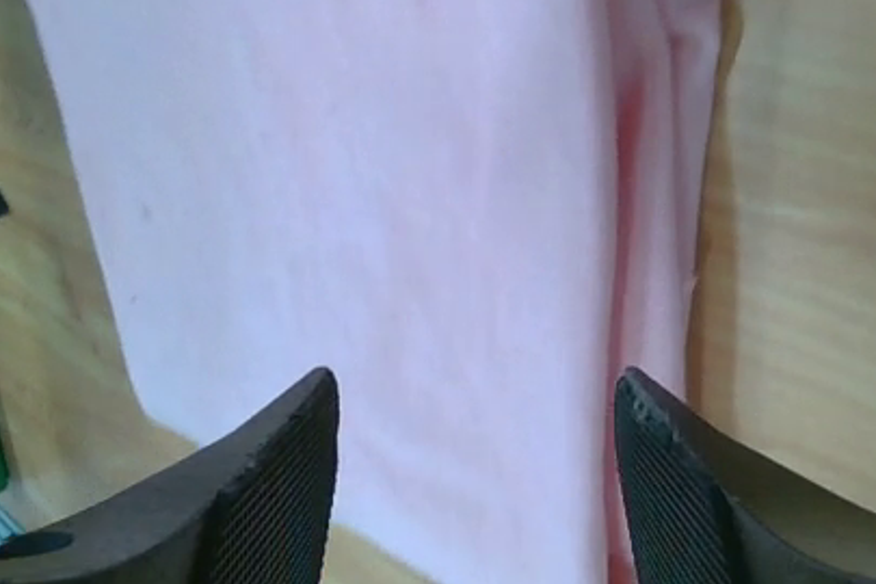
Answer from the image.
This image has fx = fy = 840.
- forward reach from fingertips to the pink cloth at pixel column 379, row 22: 9 cm.
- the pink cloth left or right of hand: Left.
